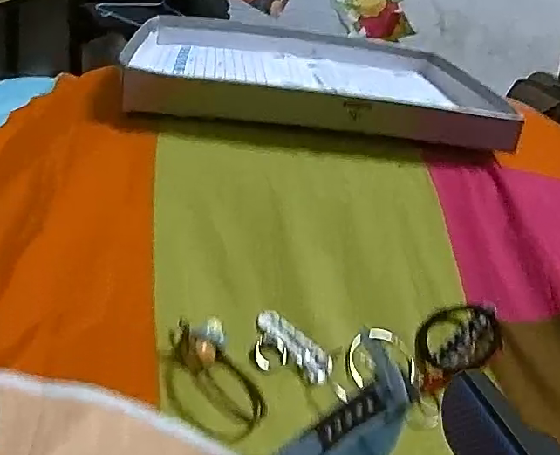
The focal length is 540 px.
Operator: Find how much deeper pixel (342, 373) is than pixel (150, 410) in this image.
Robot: 6.7 centimetres.
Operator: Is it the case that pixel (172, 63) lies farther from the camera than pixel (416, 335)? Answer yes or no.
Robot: Yes.
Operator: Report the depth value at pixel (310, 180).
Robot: 40.2 centimetres.
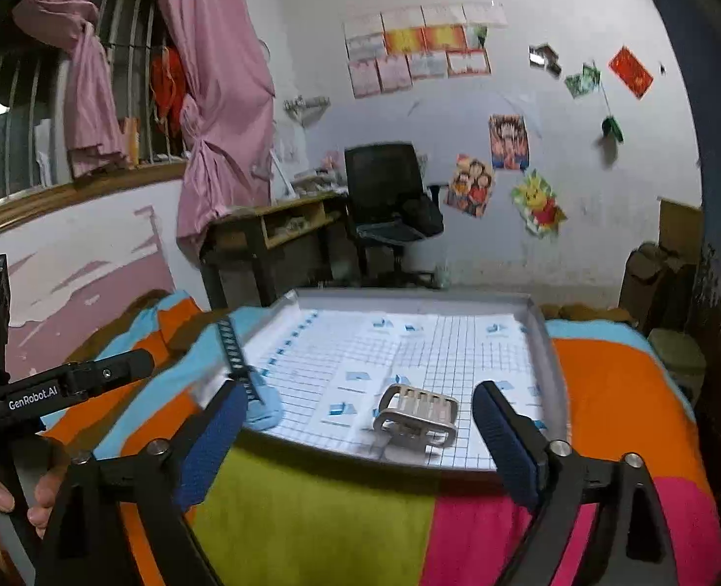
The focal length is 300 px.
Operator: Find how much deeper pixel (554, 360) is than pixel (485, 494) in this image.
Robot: 6.6 centimetres.
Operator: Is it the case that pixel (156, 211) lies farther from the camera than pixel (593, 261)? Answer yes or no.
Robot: No.
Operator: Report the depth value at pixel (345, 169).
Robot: 176.2 centimetres.
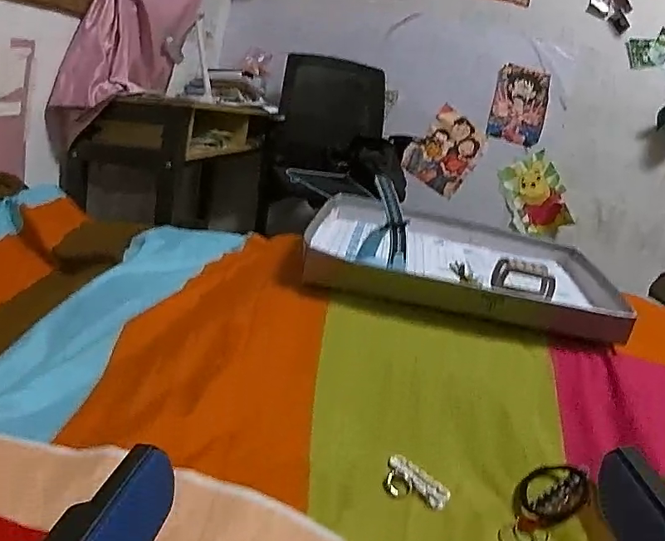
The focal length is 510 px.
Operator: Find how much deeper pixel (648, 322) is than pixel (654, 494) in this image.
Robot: 48.8 centimetres.
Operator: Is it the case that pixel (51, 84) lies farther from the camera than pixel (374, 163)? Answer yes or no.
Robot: No.
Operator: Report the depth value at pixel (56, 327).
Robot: 50.0 centimetres.
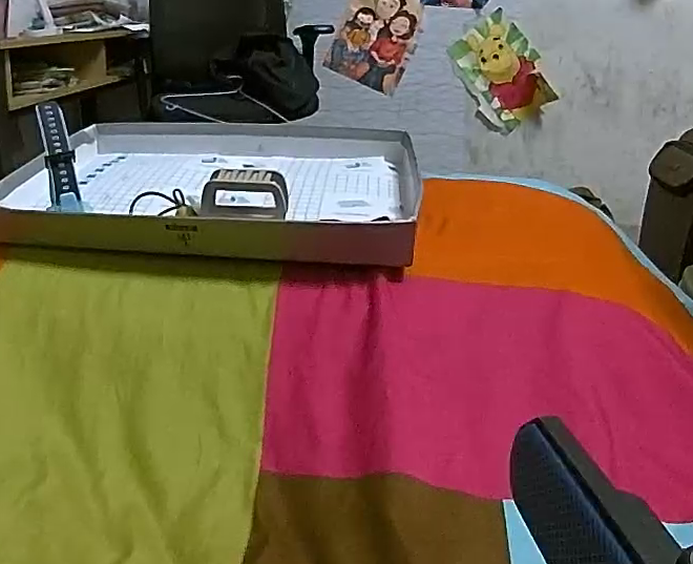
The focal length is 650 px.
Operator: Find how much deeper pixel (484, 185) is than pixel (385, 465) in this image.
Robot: 28.3 centimetres.
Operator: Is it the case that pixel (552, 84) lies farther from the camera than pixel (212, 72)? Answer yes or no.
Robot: Yes.
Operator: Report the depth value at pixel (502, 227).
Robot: 53.8 centimetres.
